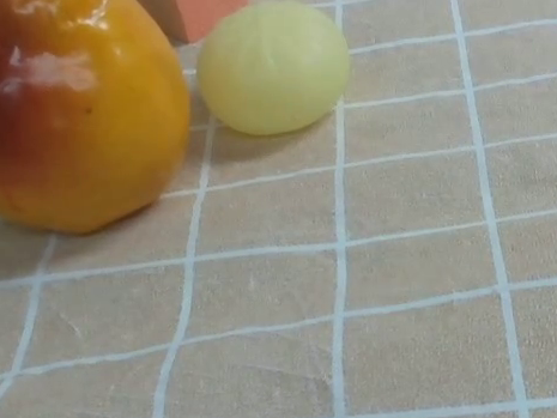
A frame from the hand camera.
[INFO] depth to the point at x=455, y=16 (centimetres): 45.3
[INFO] Euclidean the point at x=123, y=162–the point at x=508, y=357 (centimetres): 14.1
[INFO] dist the point at x=455, y=16 to the point at x=349, y=203 (centimetres): 12.5
[INFO] the point at x=508, y=357 depth from viewpoint (centimetres): 30.0
[INFO] the point at x=77, y=381 → the point at x=23, y=35 length (centimetres): 10.5
[INFO] the point at x=23, y=35 depth estimate (centimetres): 34.4
[INFO] the point at x=349, y=203 depth estimate (centimetres): 36.9
